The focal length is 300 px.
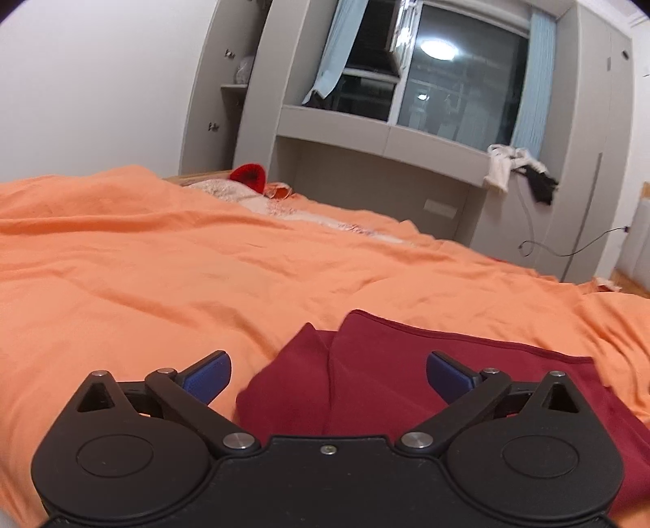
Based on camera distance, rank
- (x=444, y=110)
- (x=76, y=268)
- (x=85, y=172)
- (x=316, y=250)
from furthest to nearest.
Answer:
(x=444, y=110) > (x=85, y=172) > (x=316, y=250) > (x=76, y=268)

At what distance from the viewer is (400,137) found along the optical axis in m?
1.553

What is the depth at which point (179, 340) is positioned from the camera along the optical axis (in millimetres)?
213

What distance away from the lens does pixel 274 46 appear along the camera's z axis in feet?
4.795

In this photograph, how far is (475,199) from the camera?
1776 mm

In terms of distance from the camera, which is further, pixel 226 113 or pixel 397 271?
pixel 226 113

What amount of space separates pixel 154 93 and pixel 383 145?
4.378 feet

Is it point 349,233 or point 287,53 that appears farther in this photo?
point 287,53

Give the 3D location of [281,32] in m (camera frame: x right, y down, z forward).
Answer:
(-0.333, -1.591, 1.417)

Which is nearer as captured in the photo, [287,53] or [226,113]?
[287,53]

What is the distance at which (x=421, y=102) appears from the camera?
2.089 m

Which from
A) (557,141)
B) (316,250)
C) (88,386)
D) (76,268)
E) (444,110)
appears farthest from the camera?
(444,110)

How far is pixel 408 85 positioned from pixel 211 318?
2532 millimetres

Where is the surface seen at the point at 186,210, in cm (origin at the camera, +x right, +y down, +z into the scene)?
(-26.2, -13.1, 48.5)

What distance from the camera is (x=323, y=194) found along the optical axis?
7.427 ft

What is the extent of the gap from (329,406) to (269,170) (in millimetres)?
1816

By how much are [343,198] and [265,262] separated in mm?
1917

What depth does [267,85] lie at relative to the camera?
1570 millimetres

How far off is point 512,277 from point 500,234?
3.732 feet

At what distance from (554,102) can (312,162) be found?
1.922m

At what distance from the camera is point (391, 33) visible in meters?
1.390

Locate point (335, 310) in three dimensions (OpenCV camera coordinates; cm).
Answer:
(0.2, 3.1, 36.7)

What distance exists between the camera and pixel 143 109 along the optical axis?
1.188 metres
